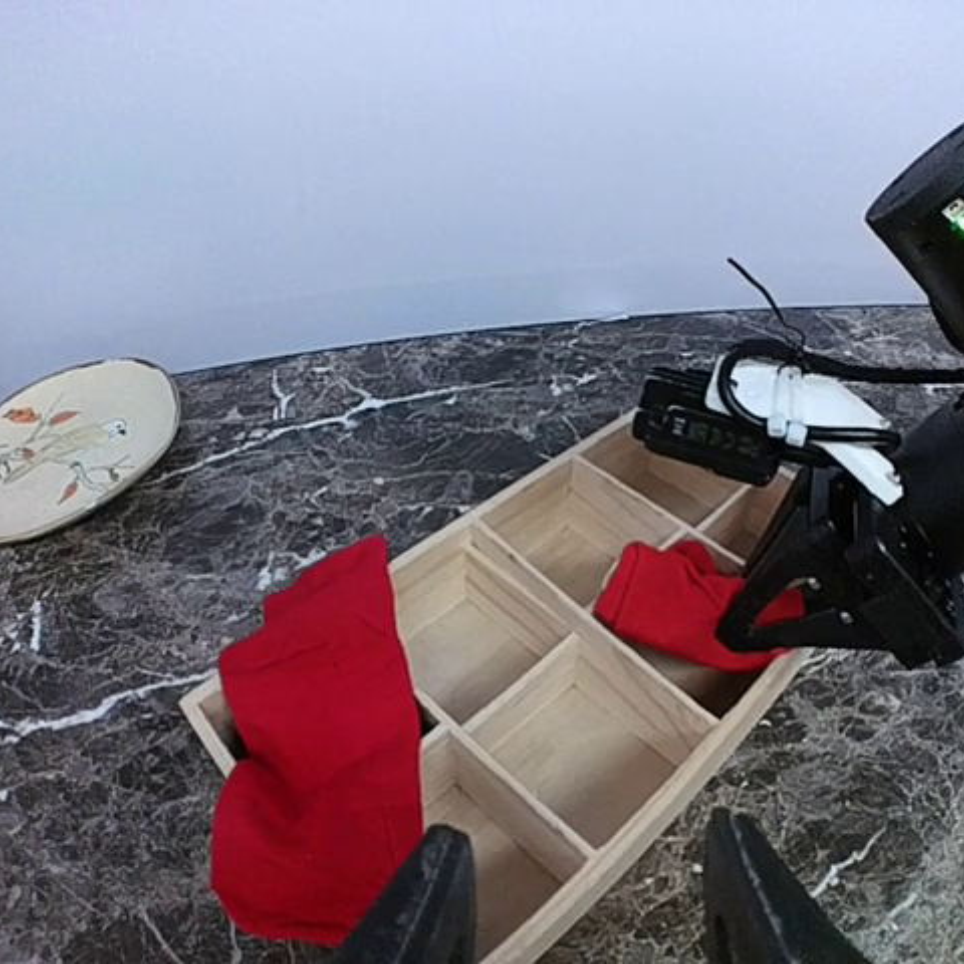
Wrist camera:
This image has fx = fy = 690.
Query: What's the along-axis gap between the gripper tips and the red sock at (320, 822)? Measure in centimeters.
Result: ~7.6 centimetres
Query: is the gripper right of the red sock at (320, 822)
(yes/no)
Result: Yes
Query: Estimate the left/right move needed to align the gripper with the wooden divided tray at (571, 742). Measure in centimeters.
Result: 0.3 centimetres to the left
